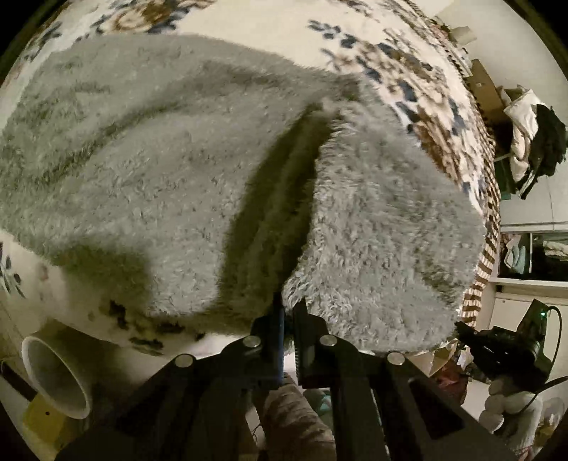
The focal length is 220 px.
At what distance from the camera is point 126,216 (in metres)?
0.125

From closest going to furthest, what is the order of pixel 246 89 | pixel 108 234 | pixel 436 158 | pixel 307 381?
1. pixel 307 381
2. pixel 108 234
3. pixel 246 89
4. pixel 436 158

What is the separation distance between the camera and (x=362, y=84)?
146 mm

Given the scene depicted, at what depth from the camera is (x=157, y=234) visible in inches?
5.31

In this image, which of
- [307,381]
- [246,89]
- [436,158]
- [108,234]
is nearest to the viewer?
[307,381]

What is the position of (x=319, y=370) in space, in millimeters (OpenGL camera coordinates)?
(12, -45, -65)

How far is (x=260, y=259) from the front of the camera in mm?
146

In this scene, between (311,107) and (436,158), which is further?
(436,158)

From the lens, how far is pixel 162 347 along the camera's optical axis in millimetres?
162

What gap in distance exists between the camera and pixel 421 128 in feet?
0.778

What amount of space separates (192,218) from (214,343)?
0.113m

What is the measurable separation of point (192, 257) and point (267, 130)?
111 mm

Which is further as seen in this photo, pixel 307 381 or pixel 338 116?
pixel 338 116

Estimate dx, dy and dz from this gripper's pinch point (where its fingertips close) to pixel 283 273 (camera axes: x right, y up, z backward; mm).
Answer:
(-1, 14, -7)

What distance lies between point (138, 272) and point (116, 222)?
1.58 inches

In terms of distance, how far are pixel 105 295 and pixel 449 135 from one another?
0.521 metres

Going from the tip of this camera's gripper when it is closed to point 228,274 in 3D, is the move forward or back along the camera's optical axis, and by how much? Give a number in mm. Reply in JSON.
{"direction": "forward", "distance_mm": 26}

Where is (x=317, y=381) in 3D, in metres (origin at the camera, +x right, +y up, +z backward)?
(0.011, -0.049, -0.064)

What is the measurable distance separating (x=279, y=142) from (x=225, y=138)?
0.137ft

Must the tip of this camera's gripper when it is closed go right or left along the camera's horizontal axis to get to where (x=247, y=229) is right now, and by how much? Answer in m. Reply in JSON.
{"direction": "left", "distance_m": 0.028}

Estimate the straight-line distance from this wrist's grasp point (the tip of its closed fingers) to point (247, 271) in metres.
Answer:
0.035

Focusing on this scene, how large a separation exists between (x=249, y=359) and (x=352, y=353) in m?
0.037

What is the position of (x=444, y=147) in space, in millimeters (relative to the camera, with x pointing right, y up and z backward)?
(260, 152, -261)

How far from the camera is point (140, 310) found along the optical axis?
0.476 feet

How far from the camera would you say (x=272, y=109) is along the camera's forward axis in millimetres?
151

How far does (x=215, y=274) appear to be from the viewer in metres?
0.153

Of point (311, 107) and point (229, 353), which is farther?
point (311, 107)
